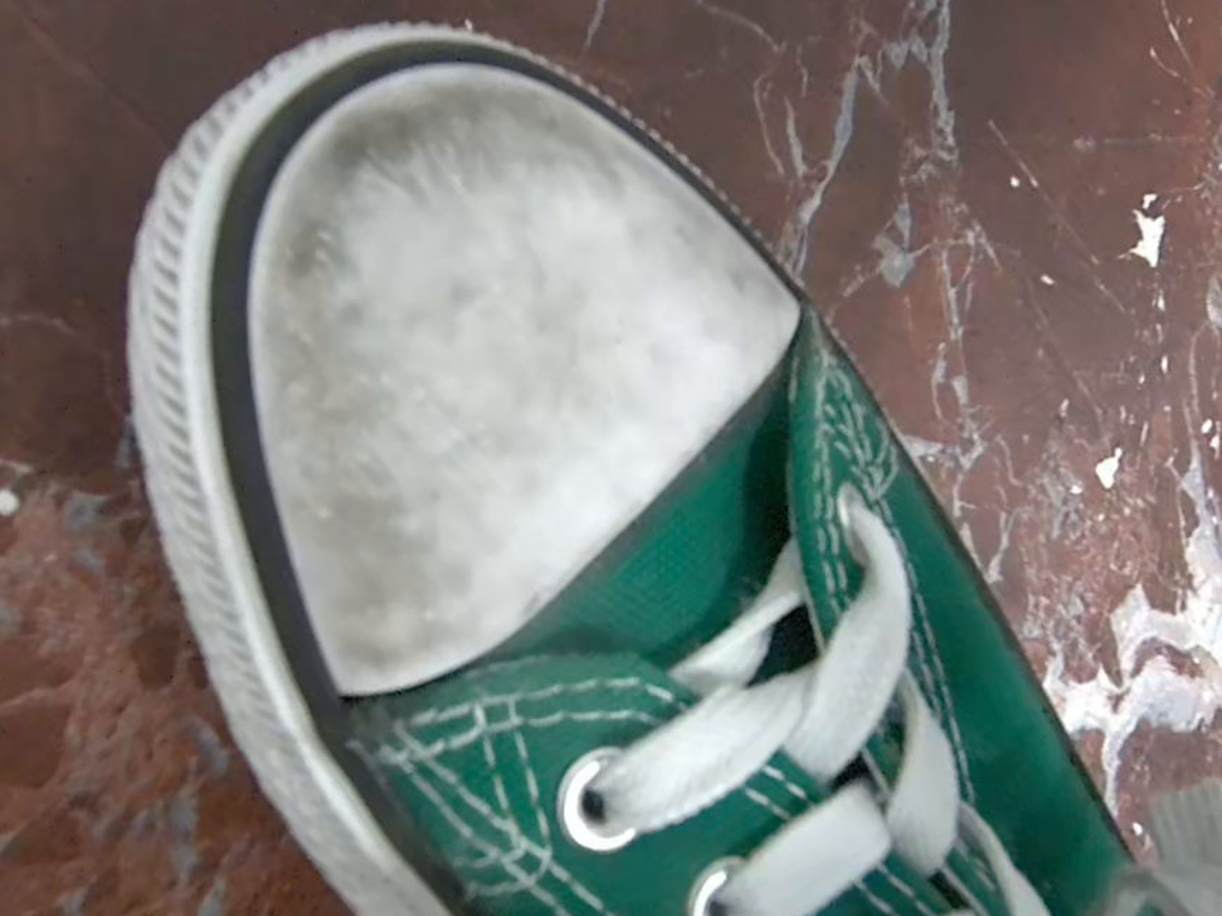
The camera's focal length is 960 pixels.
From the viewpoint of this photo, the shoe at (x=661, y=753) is 9.4 centimeters away.
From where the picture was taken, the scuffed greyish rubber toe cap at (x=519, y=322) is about 9.4 centimeters away.
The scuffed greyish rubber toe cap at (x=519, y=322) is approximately 5.5 centimeters in width.
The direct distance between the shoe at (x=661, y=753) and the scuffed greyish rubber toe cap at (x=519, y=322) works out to 4.2 centimeters.
